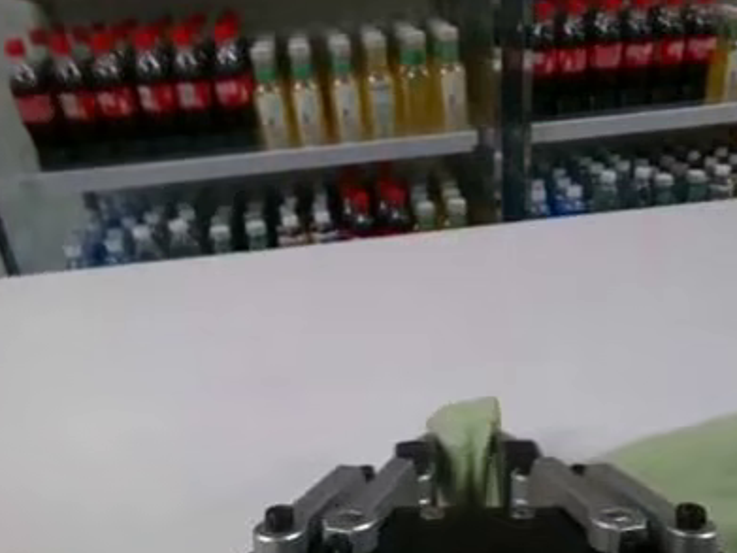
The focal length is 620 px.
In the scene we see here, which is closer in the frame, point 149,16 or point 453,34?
point 453,34

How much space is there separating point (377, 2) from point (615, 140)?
2.183 feet

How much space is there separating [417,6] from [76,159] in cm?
81.5

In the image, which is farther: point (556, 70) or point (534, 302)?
point (556, 70)

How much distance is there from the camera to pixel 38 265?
4.243 feet

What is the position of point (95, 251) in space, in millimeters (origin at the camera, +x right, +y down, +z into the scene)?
(-563, -49, 1348)

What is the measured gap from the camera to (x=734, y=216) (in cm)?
57.3

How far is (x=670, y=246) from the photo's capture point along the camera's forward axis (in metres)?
0.528

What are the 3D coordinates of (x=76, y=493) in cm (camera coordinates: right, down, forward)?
(-15.4, 11.5, 33.8)

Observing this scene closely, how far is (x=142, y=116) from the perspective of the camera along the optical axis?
48.80 inches

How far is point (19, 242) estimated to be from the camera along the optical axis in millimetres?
1252

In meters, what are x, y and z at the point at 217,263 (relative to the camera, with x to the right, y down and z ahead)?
(-0.137, -0.012, 0.587)

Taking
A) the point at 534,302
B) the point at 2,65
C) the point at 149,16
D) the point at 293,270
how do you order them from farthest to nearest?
the point at 149,16, the point at 2,65, the point at 293,270, the point at 534,302

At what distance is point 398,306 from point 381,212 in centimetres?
87.8

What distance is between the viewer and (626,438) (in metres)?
0.326

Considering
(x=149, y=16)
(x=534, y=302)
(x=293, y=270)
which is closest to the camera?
(x=534, y=302)

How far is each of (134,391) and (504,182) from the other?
949 mm

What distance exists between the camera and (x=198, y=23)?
130.9 centimetres

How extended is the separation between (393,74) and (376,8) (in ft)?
0.979

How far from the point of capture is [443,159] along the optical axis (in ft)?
4.919

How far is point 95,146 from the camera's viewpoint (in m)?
1.260

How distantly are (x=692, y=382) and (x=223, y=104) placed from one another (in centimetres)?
107.6

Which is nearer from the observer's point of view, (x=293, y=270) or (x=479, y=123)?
(x=293, y=270)
